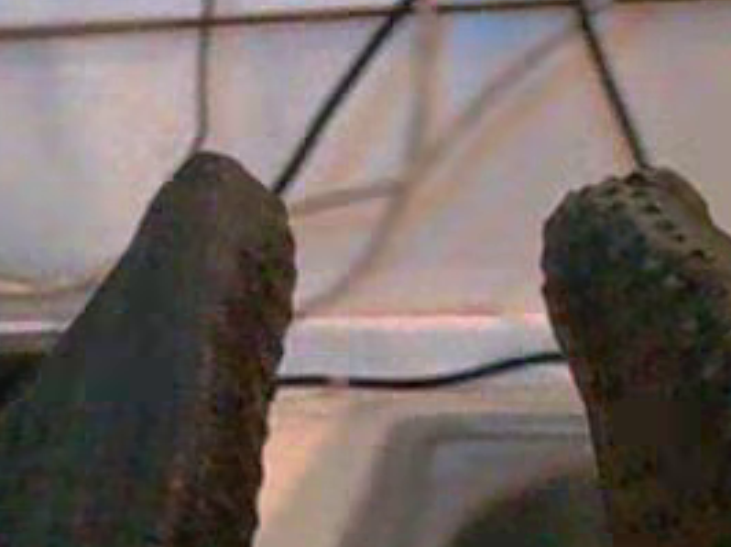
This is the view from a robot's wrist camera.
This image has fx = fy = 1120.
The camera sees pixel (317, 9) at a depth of 55 centimeters.
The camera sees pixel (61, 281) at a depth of 60 centimeters.
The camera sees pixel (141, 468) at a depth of 7 centimeters.
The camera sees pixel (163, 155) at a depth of 59 centimeters.
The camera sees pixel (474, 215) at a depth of 57 centimeters.
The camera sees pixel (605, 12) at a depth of 54 centimeters.
